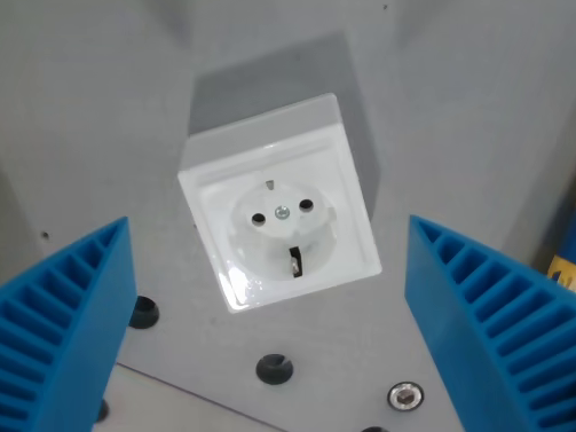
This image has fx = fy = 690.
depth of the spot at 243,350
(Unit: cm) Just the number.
32.7

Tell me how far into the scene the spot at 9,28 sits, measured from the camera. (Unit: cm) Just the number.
26.9

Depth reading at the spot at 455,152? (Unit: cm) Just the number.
29.1

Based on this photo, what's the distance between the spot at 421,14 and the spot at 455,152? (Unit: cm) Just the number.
5.8

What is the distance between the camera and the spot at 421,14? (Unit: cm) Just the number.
27.0

